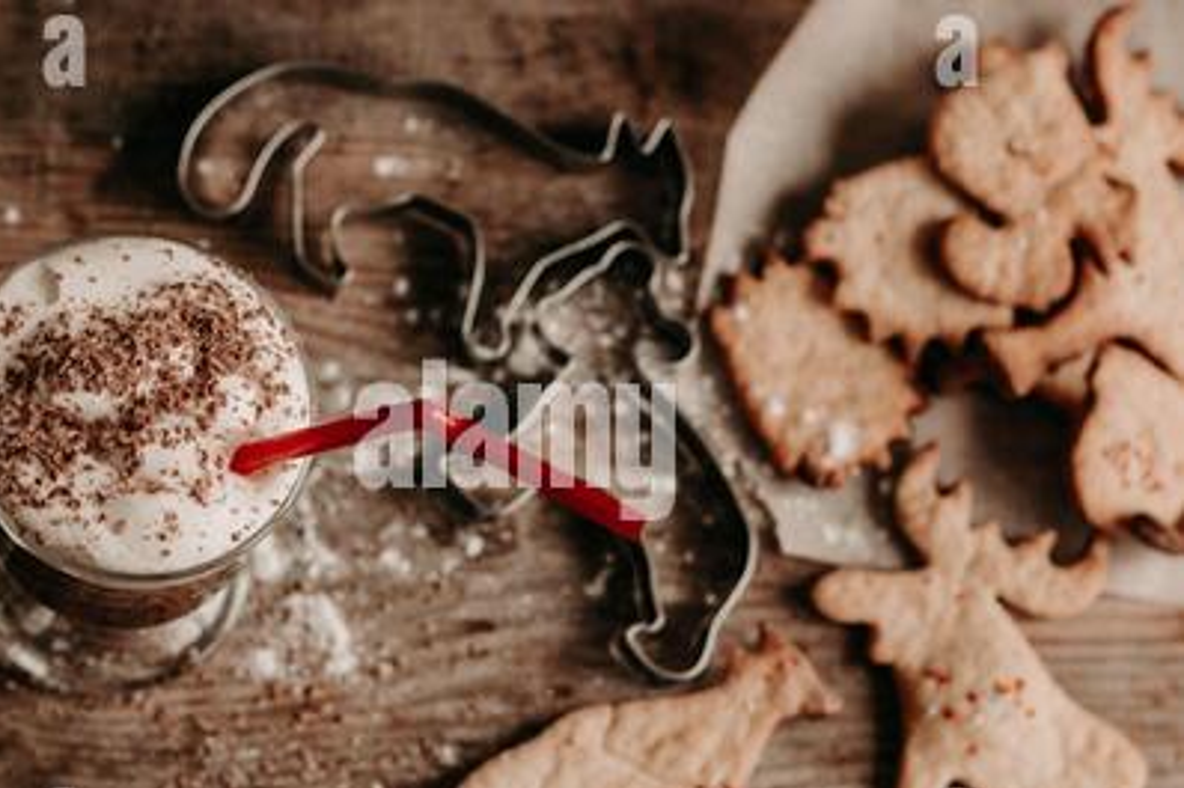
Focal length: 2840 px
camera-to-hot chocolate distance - 25.5 inches
